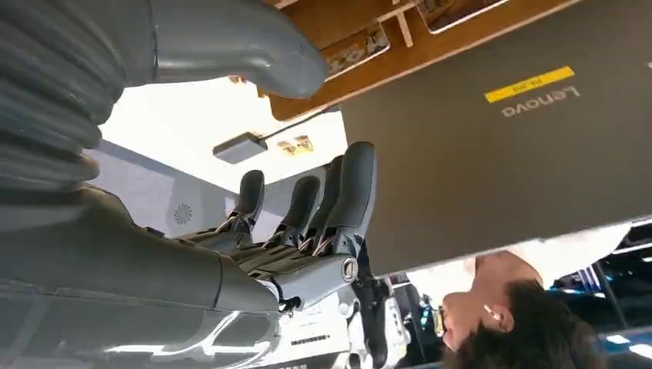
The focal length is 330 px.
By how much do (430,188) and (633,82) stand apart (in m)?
0.18

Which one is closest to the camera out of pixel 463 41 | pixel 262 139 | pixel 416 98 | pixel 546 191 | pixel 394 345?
pixel 463 41

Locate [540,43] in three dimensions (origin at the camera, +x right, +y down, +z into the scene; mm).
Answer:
(209, -141, 323)

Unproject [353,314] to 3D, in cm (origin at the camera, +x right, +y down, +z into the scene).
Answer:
(15.0, 70.6, 184.4)

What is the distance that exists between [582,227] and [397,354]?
190.7 centimetres

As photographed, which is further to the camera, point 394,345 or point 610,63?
point 394,345

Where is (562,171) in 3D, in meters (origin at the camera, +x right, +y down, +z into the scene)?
(0.186, -0.013, 0.260)

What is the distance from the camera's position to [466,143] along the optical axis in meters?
0.30

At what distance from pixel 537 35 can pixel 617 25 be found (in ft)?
0.20

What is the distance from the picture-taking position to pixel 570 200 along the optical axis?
24.8cm

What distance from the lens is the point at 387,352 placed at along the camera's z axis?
1.86 meters

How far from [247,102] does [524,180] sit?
32.0cm

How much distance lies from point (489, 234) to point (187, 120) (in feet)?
1.22

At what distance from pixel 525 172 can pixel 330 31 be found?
0.20 meters

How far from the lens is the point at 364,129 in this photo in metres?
0.36

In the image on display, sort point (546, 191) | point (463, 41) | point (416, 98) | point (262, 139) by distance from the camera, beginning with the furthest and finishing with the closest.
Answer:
point (262, 139) > point (416, 98) > point (546, 191) > point (463, 41)

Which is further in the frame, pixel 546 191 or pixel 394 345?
pixel 394 345

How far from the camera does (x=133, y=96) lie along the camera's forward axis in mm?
355

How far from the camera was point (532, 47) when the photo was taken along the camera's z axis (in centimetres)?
32.4

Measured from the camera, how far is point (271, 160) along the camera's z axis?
60.9 cm

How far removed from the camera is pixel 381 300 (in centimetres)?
198.9

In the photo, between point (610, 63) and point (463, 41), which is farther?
point (610, 63)

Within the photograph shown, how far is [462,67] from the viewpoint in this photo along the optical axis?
1.132 ft
